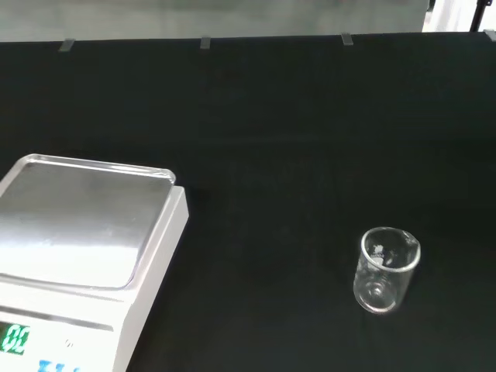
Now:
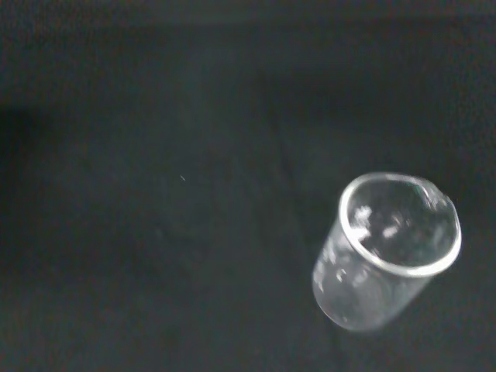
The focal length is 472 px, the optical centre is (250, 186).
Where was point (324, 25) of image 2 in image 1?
[373, 145]
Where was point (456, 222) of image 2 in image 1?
[418, 249]
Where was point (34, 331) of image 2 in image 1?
[213, 297]
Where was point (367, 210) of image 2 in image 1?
[381, 247]
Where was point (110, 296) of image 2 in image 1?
[248, 285]
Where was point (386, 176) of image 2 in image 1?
[388, 228]
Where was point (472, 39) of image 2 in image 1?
[474, 154]
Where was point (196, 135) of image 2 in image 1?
[292, 208]
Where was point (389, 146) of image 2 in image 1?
[407, 219]
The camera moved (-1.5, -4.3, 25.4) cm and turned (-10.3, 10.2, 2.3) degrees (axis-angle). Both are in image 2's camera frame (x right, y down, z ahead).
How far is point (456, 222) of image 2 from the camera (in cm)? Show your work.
In image 1: (418, 249)
Lens distortion: small
Corrected for the turn = (418, 249) rotated by (10.3, -10.2, -2.3) degrees = (328, 158)
Shift in x = 328 - 456 = -128 px
Pixels from centre = 328 - 250 = 78 px
Depth = (focal length * move right - pixels from centre * move ahead) / shift = (472 * (-1.5) - 78 * 25.4) / (-128) = (-708 - 1981.2) / (-128) = -2689.2 / (-128) = 21.0 cm
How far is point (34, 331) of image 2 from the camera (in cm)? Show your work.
In image 1: (213, 297)
Lens distortion: small
Corrected for the turn = (213, 297) rotated by (10.3, -10.2, -2.3) degrees = (131, 215)
Shift in y = 215 - 331 = -116 px
Pixels from centre = 215 - 186 = 29 px
Depth = (focal length * move down - pixels from centre * move ahead) / shift = (472 * (-4.3) - 29 * 25.4) / (-116) = (-2029.6 - 736.6) / (-116) = -2766.2 / (-116) = 23.8 cm
